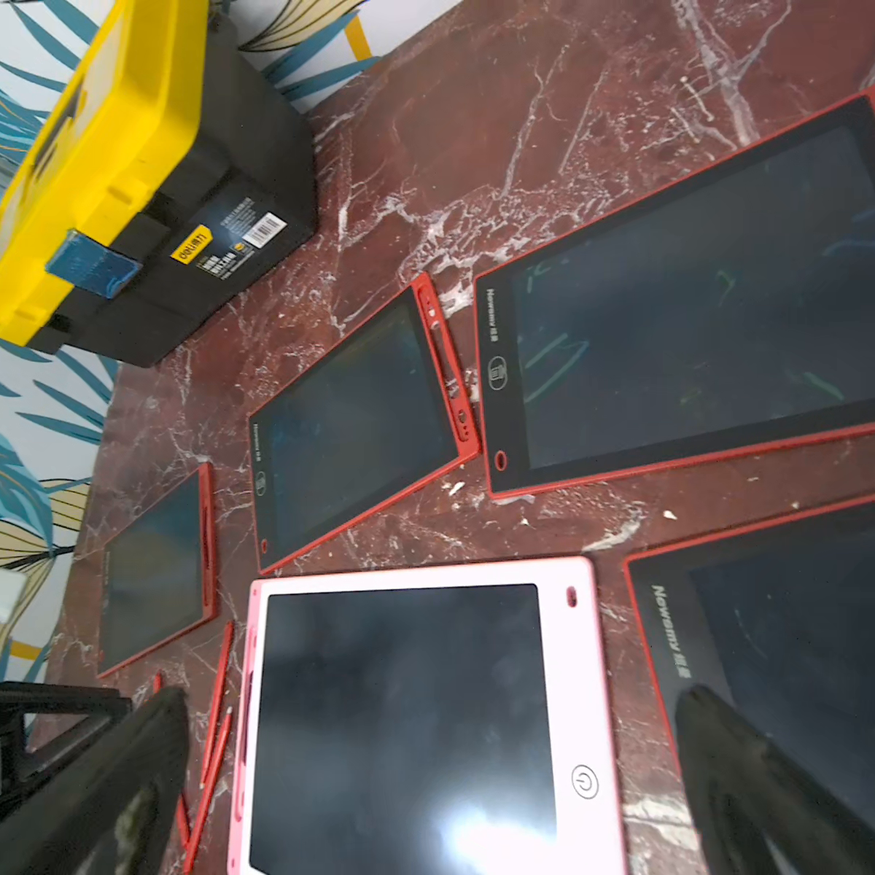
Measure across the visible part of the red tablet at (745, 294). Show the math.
Actual span ≈ 14.2 cm
Edge pixels: (721, 161), (773, 448)
Apparent span = √((773 − 721)² + (448 − 161)²) = 292 px
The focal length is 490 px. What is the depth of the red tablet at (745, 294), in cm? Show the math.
Depth = focal length × actual span ÷ apparent span = 490 × 14.2 ÷ 292 = 23.8 cm
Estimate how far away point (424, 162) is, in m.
0.402
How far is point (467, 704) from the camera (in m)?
0.270
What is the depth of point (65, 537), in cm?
70.1
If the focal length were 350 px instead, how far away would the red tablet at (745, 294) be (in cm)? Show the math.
Depth = focal length × actual span ÷ apparent span = 350 × 14.2 ÷ 292 = 17.0 cm
